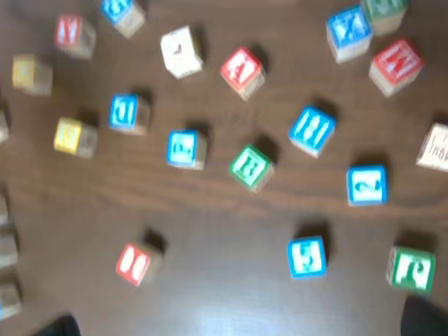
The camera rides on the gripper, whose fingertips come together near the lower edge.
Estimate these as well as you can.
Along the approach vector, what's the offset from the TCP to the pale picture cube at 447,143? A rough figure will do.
Approx. 213 millimetres
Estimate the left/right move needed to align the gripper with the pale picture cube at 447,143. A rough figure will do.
175 millimetres to the right
